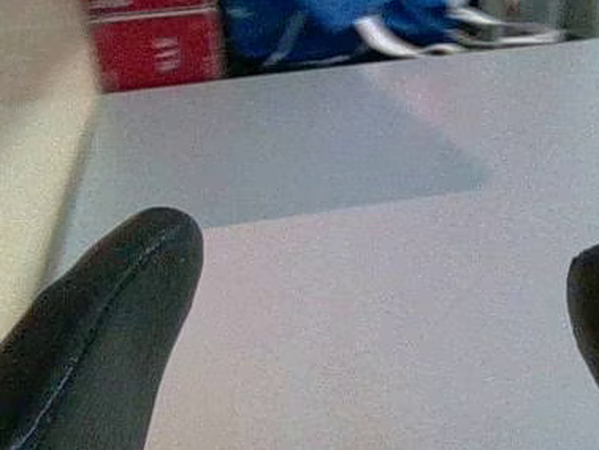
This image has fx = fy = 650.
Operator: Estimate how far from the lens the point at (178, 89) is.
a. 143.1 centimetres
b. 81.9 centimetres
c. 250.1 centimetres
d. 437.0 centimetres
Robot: b
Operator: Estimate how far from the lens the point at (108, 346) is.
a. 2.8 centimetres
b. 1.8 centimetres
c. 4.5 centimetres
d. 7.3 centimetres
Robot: d
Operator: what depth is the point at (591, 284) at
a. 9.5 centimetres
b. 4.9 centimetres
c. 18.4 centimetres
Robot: a
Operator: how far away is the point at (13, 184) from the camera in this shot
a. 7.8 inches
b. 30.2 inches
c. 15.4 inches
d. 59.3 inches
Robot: c
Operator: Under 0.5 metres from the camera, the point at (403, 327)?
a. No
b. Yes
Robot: b
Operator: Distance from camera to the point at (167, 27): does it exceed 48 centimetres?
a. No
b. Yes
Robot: b
